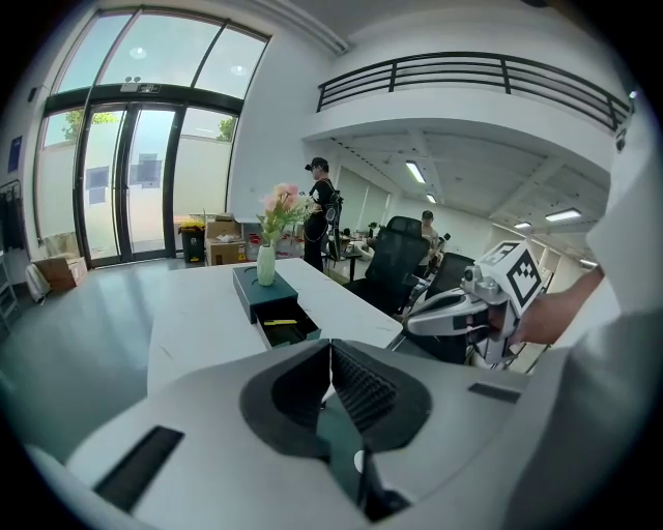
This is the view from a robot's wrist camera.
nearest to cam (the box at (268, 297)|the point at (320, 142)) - The box at (268, 297)
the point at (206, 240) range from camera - 1.9m
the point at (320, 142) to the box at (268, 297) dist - 3.7m
